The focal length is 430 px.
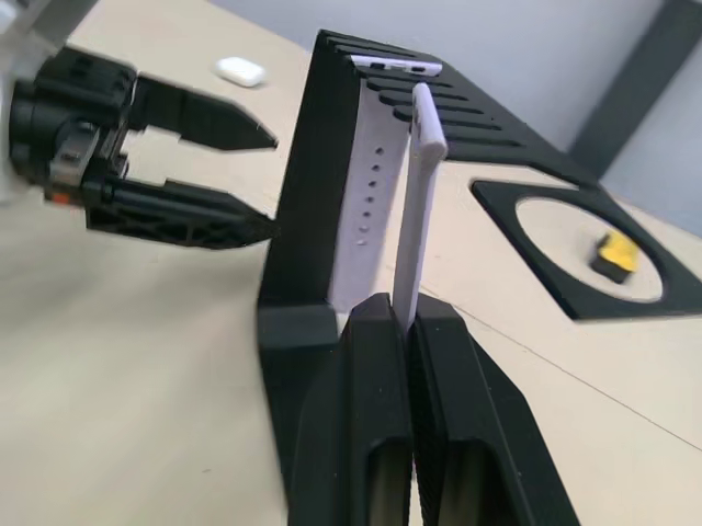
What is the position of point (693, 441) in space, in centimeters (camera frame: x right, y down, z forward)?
(24.0, 12.6, 29.5)

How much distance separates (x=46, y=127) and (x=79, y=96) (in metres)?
0.019

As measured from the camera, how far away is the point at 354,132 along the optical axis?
0.189 metres

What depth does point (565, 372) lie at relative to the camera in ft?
1.028

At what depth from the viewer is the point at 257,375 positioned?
240mm

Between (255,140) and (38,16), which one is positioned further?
(255,140)

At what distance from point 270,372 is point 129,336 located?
0.263 ft

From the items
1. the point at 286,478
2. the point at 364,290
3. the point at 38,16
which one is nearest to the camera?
the point at 38,16

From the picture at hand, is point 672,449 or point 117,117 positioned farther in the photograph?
point 672,449

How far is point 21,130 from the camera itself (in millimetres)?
172

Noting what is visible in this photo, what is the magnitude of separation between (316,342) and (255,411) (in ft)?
0.178

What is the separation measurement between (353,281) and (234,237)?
0.094 metres

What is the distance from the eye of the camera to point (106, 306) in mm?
246

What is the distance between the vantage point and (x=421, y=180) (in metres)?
0.068

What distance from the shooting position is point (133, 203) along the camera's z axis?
0.184 metres

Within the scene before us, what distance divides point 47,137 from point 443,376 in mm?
191

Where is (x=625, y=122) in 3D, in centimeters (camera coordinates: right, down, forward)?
(46.8, -23.5, 72.0)

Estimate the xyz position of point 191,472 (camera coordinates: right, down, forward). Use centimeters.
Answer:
(-7.2, 9.6, 19.3)

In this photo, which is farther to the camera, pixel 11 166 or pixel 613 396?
pixel 613 396

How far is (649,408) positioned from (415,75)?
302 millimetres

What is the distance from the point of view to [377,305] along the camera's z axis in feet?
0.270

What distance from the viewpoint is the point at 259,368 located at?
24.4 centimetres

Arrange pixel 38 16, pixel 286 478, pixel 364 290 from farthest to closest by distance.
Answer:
pixel 364 290 > pixel 286 478 > pixel 38 16
